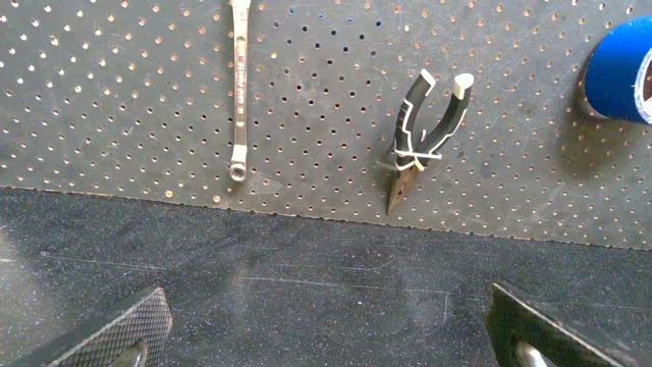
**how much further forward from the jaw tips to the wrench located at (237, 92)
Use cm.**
24.0cm

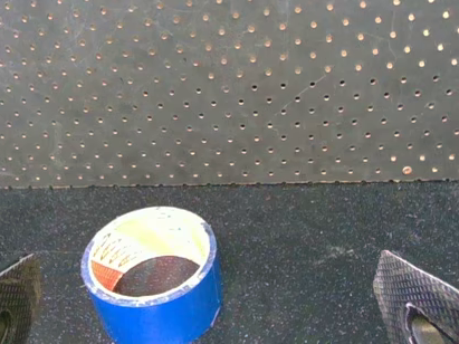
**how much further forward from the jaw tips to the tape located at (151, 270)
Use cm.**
13.7cm

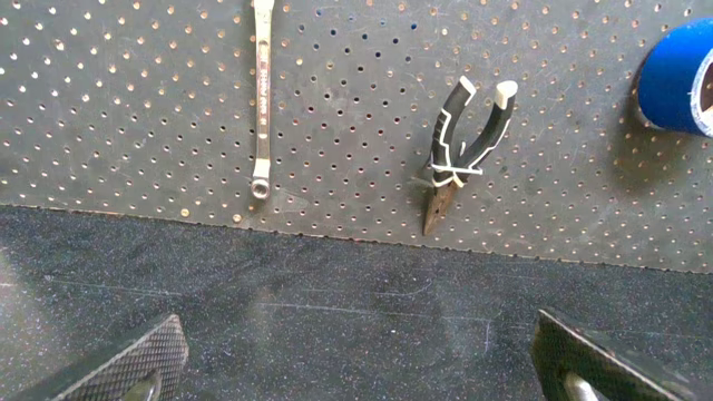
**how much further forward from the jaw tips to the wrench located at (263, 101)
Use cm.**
24.0cm

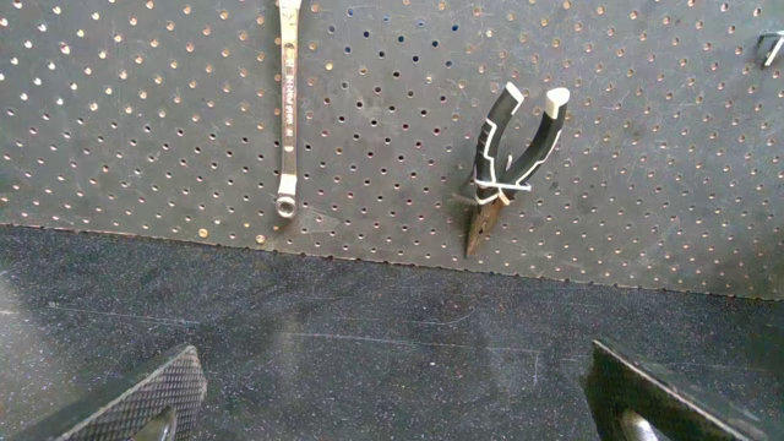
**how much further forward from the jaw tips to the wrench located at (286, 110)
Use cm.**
24.0cm

